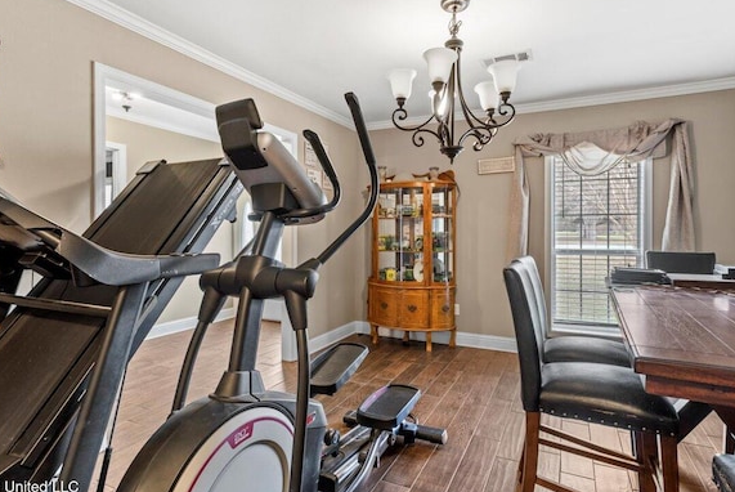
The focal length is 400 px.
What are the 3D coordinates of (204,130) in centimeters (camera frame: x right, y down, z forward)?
(-205, -145, 500)

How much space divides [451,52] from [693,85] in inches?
105

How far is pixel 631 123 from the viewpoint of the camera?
3.51 meters

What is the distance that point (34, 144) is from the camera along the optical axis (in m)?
1.97

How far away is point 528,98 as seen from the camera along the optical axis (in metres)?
3.72

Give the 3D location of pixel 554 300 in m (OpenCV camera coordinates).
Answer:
(1.86, 0.54, 3.92)

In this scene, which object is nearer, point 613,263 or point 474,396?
point 474,396

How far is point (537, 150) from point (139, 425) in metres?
3.91

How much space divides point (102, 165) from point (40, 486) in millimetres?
1655

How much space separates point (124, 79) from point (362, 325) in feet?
11.1

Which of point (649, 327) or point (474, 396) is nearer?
point (649, 327)

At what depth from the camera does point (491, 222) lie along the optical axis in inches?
162

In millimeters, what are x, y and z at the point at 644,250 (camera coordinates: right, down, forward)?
(2525, 38, 3553)

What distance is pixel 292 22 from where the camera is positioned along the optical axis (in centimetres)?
239

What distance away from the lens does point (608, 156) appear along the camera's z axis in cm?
354

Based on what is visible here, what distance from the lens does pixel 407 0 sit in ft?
6.99

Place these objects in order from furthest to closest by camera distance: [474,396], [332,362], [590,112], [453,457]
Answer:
[590,112]
[474,396]
[453,457]
[332,362]

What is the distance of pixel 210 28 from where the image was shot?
2.48 m

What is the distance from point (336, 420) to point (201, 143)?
13.6 ft

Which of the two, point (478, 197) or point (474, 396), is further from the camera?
point (478, 197)

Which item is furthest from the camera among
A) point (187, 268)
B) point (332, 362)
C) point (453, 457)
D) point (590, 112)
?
point (590, 112)

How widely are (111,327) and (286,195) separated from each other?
0.58 metres

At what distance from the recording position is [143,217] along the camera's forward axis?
1.88m
